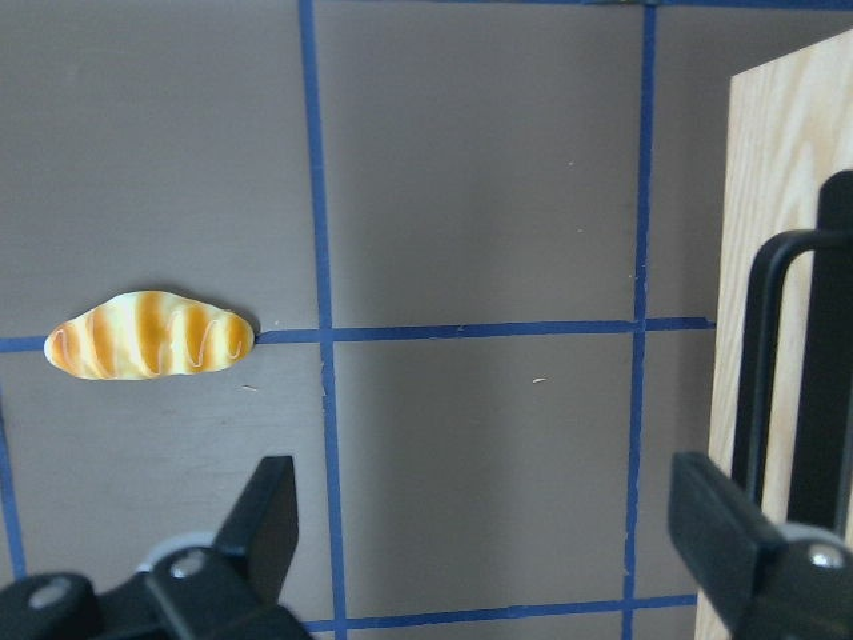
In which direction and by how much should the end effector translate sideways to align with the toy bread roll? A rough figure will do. Left by 8 in.
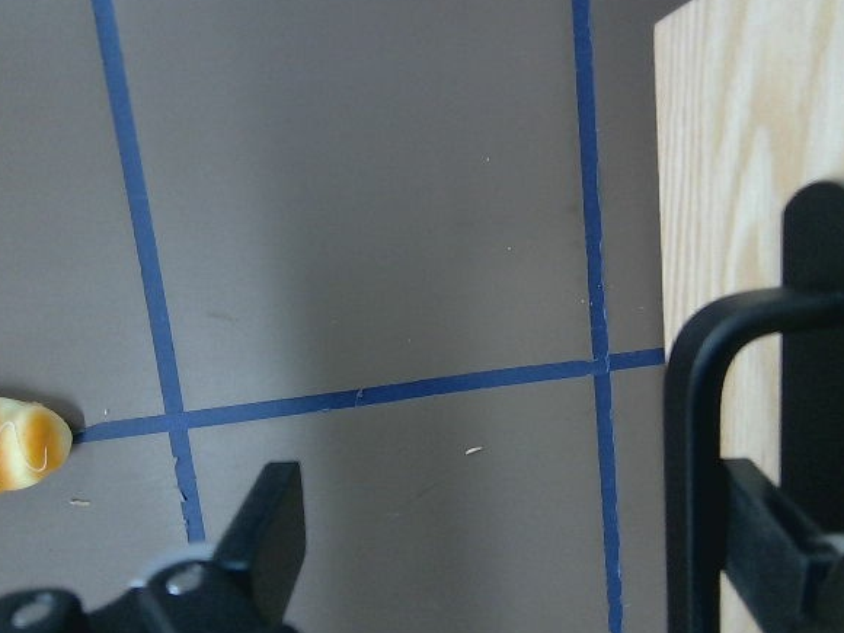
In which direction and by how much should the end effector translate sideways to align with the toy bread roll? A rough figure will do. Left by 9 in.
